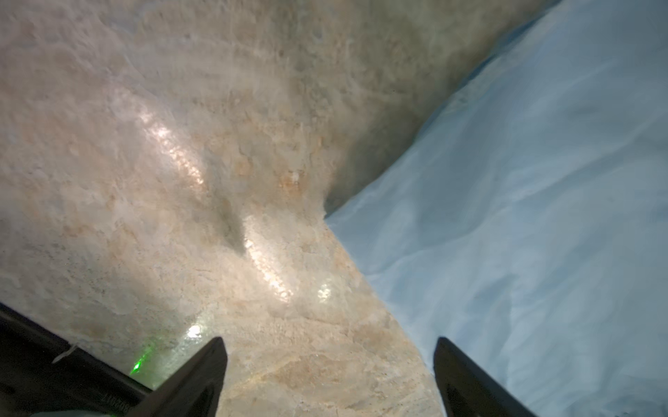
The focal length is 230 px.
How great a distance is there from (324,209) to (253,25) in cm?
7.5

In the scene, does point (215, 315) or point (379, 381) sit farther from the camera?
point (379, 381)

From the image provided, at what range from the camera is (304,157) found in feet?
0.350

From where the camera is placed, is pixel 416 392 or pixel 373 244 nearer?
pixel 373 244

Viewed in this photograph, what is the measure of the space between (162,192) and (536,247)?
223 millimetres

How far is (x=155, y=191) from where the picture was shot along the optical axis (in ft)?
0.328

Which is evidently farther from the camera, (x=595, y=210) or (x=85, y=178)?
(x=595, y=210)

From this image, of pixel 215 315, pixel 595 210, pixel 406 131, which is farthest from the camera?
pixel 595 210

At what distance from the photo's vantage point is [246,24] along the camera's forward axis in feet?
0.273

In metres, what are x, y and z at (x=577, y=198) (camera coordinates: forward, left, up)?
(0.148, -0.157, 0.010)

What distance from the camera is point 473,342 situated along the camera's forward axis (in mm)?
200

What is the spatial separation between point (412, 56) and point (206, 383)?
5.46 inches

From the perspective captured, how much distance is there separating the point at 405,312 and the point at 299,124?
0.456ft

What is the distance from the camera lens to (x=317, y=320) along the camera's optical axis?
152mm

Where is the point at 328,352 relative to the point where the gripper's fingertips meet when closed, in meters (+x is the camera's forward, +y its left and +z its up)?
(0.074, 0.000, -0.042)

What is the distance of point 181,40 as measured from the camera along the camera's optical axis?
3.20 inches

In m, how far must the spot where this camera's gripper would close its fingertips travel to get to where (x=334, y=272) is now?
0.048

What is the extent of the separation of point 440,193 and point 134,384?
8.27 inches

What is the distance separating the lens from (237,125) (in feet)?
0.314

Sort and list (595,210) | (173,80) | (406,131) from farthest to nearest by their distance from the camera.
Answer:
(595,210)
(406,131)
(173,80)

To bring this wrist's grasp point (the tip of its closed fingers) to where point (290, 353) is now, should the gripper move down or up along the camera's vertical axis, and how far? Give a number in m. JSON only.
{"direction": "down", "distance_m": 0.038}

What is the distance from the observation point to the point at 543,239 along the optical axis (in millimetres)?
158

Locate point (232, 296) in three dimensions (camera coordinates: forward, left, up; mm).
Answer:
(131, 54, -43)

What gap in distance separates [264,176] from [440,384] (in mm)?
106

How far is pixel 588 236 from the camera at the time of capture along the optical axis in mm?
165

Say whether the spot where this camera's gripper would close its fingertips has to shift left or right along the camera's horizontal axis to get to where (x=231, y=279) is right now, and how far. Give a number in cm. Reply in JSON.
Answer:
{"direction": "left", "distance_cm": 5.2}

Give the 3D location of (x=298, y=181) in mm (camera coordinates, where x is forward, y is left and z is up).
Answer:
(111, 14, 14)
